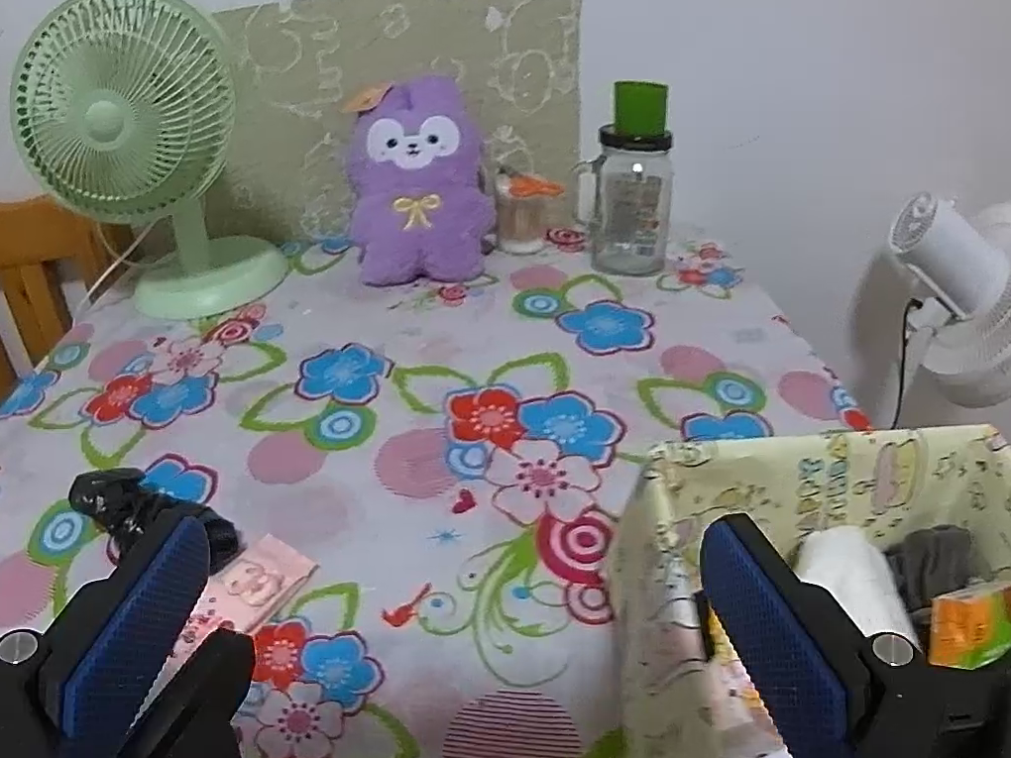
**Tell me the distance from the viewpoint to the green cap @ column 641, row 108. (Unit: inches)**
I'd estimate 19.9 in.

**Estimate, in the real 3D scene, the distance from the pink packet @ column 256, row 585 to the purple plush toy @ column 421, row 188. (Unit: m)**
~0.393 m

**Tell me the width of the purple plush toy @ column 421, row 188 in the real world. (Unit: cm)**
I'd estimate 12.7 cm.

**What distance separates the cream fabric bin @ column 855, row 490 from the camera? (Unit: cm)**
Close to 22.6 cm.

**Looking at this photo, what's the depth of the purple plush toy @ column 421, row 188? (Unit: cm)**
About 56.0 cm from the camera.

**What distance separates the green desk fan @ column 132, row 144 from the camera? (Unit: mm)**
Looks like 426 mm.

